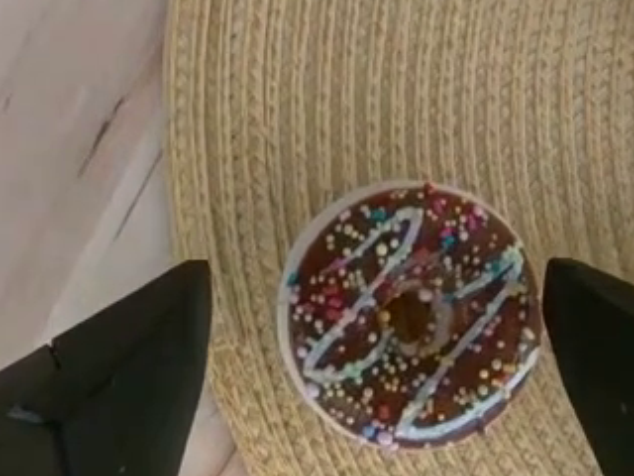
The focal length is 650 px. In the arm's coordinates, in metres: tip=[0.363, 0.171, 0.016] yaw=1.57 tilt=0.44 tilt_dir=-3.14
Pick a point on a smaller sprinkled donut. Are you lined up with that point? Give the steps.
Smaller sprinkled donut: pixel (407, 296)
Spot straight below the gripper: (394, 295)
Gap right in the picture ≈ 0.002 m
Gap up in the picture ≈ -0.001 m
Picture right, in the arm's axes = (cos(yaw), sin(yaw)) = (cos(1.57), sin(1.57)) = (0.001, 1.000)
Picture up, in the arm's axes = (-sin(yaw), cos(yaw)) = (-1.000, 0.001)
Move = gap right × picture right + gap up × picture up = 0.002 × (0.001, 1.000) + (-0.001) × (-1.000, 0.001) = (0.001, 0.002) m
Target = tip + move = (0.363, 0.171) + (0.001, 0.002) = (0.364, 0.173) m
Distance to move = √(0.001² + 0.002²) = 0.002 m
Lined up (within 0.02 m)? 0.002 < 0.02, so yes
